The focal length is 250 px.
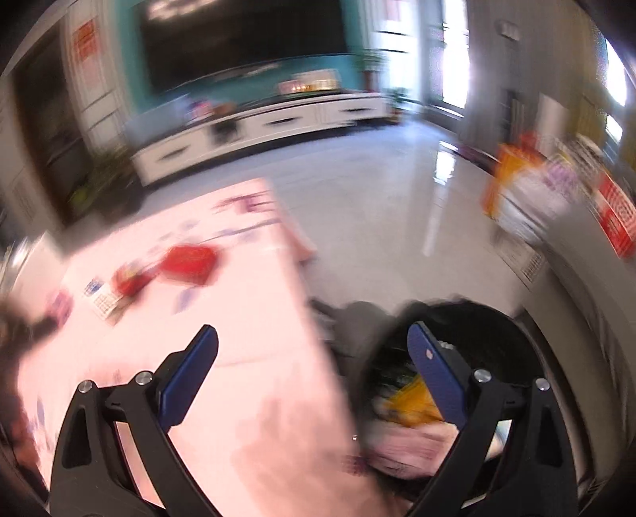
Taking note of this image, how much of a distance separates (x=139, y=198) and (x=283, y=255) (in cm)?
176.3

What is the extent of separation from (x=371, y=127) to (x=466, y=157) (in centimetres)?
92.1

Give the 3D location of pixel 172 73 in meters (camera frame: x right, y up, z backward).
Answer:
(-1.107, 1.429, -1.238)

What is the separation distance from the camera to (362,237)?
97.7 cm

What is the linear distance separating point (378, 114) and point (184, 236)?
2.043 meters

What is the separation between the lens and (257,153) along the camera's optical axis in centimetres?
177.0

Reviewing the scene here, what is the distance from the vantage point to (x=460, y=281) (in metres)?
0.770

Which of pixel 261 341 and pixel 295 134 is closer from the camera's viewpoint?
pixel 261 341

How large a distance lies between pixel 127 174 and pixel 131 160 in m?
0.121

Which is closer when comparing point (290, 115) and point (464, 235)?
point (464, 235)

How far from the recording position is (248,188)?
0.484 m

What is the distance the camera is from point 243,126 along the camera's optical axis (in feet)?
5.144

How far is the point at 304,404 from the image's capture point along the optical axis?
0.647ft

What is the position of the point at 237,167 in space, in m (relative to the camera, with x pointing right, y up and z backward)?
(-0.570, 0.665, -1.639)

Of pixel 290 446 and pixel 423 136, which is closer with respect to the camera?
pixel 290 446

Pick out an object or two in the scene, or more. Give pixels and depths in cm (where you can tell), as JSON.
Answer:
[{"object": "grey sofa", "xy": [588, 294]}, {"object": "black trash bin", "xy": [497, 326], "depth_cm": 22.9}, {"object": "red box", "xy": [189, 260], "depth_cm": 31.6}]

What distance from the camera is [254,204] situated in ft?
1.433

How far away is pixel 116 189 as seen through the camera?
4.210 feet
